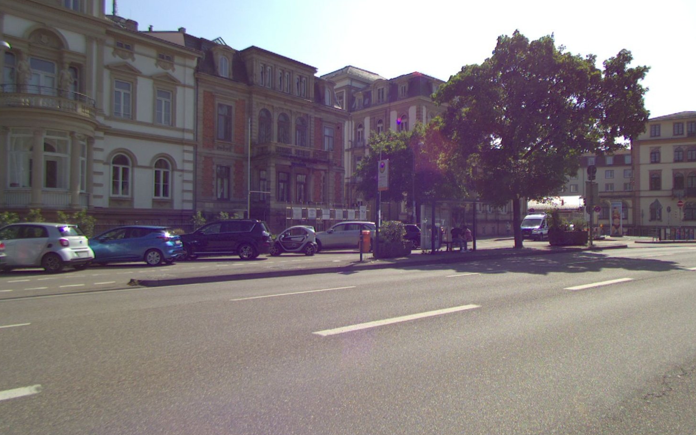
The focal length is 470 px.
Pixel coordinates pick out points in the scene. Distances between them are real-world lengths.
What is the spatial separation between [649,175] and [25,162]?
7326 centimetres

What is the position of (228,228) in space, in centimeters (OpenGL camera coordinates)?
(-523, -49, -2098)

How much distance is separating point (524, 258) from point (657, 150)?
202 feet

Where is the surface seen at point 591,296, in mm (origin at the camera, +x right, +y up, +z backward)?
(4400, -1383, -8440)

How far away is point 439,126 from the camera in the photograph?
23.8 metres

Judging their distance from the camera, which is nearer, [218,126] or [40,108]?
[40,108]

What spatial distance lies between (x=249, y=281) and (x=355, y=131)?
169 feet

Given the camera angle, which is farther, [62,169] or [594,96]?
[62,169]

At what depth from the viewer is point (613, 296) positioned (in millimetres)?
8582

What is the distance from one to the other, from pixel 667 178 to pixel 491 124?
2230 inches

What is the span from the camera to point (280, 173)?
120ft

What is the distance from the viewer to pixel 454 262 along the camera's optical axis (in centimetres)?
1751

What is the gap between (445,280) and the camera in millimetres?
11362

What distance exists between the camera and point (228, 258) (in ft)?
69.0

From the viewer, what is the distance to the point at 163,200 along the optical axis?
29656 mm

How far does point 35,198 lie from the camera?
22397 mm

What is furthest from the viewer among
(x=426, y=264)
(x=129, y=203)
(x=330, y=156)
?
(x=330, y=156)

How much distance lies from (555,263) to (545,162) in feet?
35.8

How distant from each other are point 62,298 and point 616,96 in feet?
71.3

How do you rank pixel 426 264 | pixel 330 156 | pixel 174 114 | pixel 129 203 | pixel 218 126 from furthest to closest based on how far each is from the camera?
pixel 330 156, pixel 218 126, pixel 174 114, pixel 129 203, pixel 426 264

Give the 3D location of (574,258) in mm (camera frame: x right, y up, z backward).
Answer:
(8672, -1523, -17891)

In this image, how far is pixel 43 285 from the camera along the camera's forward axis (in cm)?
1134

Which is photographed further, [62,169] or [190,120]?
[190,120]
